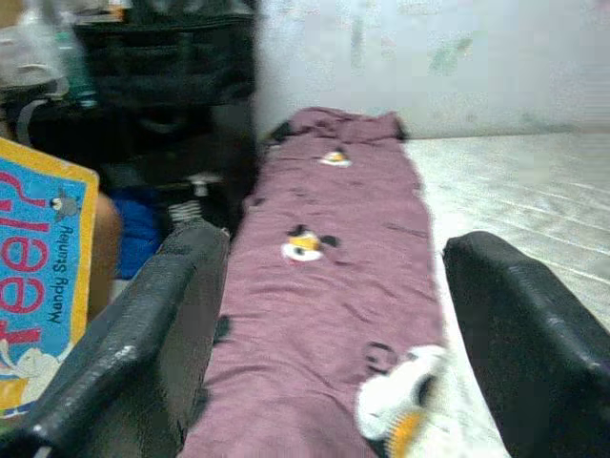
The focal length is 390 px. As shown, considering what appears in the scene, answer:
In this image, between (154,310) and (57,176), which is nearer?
(154,310)

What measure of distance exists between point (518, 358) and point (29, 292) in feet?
0.92

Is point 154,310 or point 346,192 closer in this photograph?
point 154,310

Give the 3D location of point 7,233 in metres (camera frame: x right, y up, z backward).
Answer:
(-0.189, -0.006, -0.244)

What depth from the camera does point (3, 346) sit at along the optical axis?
0.23 meters

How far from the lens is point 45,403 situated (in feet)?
0.16

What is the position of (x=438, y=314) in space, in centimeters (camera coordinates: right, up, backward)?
(20.7, -14.0, -60.0)

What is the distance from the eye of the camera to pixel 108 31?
99.6 centimetres

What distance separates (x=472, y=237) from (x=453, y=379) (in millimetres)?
520

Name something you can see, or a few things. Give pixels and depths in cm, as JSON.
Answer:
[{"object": "purple blanket", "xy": [333, 286], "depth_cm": 69.6}]

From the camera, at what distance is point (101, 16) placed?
1331mm

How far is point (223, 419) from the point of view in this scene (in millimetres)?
491

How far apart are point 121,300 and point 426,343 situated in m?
0.54

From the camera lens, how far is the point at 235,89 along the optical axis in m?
1.09

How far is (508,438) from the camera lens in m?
0.07

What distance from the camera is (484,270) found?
3.16 inches

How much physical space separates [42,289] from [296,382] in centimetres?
36.4

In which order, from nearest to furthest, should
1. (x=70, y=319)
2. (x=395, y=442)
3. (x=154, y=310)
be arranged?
(x=154, y=310)
(x=70, y=319)
(x=395, y=442)
